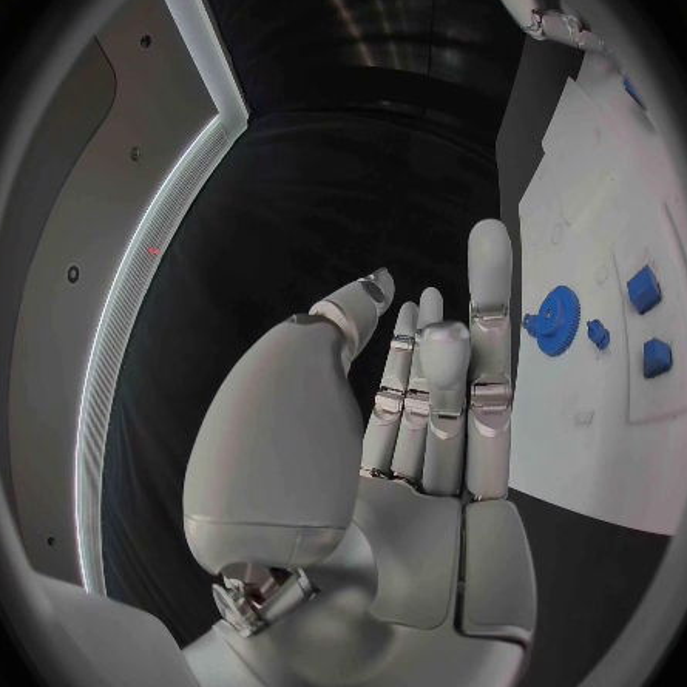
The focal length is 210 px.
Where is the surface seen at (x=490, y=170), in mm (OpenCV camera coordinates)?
(638, -619, 662)

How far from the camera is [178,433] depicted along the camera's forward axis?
2.213 ft

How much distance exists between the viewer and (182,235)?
3.431 ft

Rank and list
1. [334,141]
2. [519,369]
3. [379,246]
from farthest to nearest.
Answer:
1. [334,141]
2. [379,246]
3. [519,369]

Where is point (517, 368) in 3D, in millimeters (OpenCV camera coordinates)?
(242, 25, 228)

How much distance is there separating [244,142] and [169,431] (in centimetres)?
153.9

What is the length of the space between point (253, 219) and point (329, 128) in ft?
1.934

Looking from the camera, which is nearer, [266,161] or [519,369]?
[519,369]

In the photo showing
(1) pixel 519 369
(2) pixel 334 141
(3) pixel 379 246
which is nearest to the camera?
(1) pixel 519 369

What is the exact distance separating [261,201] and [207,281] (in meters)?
0.388

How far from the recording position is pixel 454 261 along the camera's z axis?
0.598 meters

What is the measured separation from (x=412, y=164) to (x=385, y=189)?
0.582ft

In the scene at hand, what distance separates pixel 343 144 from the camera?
839 millimetres

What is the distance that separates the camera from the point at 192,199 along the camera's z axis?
116.2cm

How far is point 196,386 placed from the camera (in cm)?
69.5

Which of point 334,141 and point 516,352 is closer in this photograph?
point 516,352

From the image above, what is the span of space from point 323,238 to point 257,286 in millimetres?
279

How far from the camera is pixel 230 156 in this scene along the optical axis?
3.792 ft

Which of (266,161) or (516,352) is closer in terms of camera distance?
(516,352)

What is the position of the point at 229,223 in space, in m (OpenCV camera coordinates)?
(-0.570, -0.484, 0.894)

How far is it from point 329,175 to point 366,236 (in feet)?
1.149

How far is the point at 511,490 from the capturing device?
0.166 m

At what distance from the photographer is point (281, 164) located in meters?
0.914
